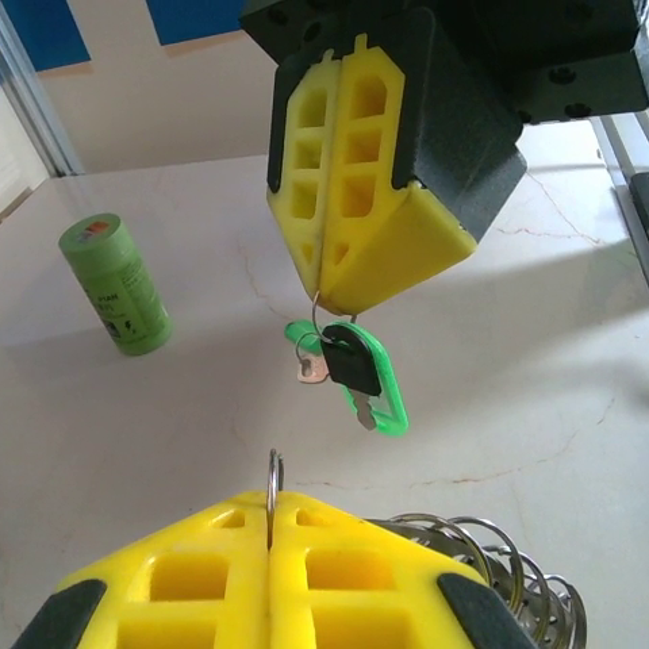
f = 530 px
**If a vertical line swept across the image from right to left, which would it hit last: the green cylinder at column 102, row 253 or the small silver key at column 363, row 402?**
the green cylinder

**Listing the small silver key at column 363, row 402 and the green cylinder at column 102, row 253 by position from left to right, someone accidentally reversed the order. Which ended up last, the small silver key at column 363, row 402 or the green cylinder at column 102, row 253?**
the green cylinder

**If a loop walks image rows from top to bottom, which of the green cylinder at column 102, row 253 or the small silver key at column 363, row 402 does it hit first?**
the green cylinder

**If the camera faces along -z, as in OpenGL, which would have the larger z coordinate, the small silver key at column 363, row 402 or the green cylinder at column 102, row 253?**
the small silver key

